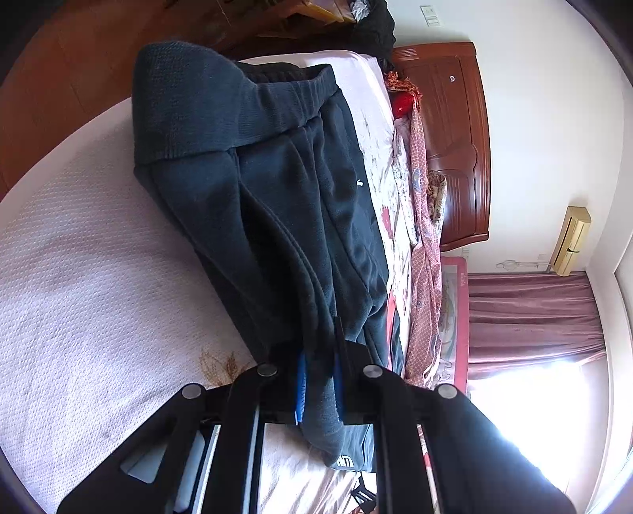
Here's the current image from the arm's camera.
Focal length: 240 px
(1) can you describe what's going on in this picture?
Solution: a black gripper is holding a dark garment over a bed with a pale cover, in a room with a wooden headboard, a curtain and a bright window.
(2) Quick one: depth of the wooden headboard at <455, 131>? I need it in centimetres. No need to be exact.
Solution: Its depth is about 130 centimeters.
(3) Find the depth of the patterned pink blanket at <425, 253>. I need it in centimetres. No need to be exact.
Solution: The depth is 108 centimeters.
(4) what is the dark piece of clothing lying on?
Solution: the dark piece of clothing is lying on the bed.
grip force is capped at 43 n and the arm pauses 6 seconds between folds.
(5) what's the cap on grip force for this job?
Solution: 43 n
